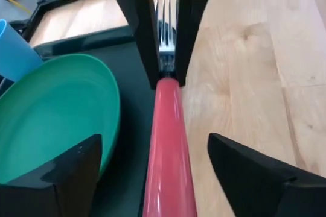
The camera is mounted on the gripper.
the pink handle located at column 167, row 150 range from camera (inches) ... 3
